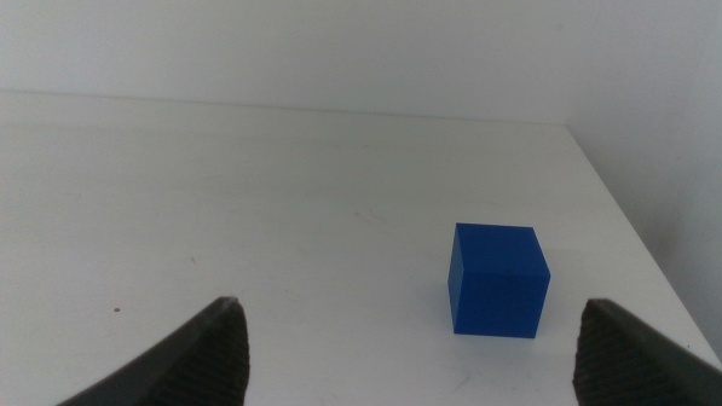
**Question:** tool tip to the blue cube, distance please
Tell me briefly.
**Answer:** It's 20.7 cm.

